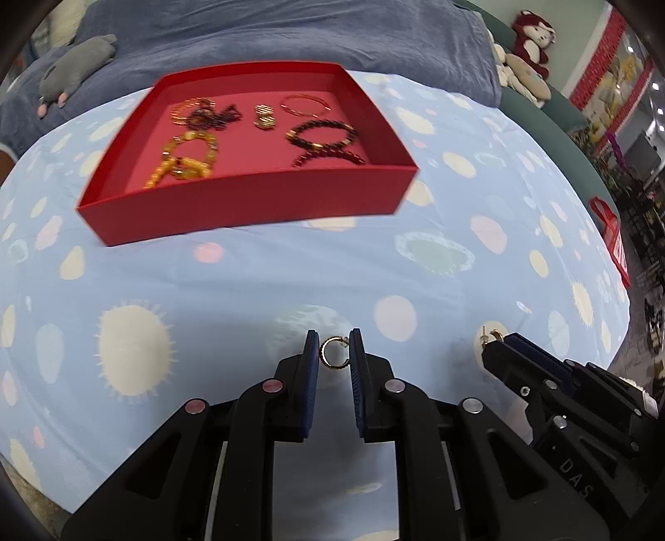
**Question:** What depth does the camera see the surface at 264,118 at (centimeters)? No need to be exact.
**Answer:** 23 centimeters.

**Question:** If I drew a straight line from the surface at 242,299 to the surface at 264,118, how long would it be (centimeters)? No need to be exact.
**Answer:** 20 centimeters.

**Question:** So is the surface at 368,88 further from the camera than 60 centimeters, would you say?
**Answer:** No.

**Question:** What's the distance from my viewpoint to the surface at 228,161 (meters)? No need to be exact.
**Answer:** 0.20 meters.

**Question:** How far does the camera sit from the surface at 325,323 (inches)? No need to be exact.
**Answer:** 6 inches.

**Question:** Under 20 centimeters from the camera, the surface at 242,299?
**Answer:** Yes.

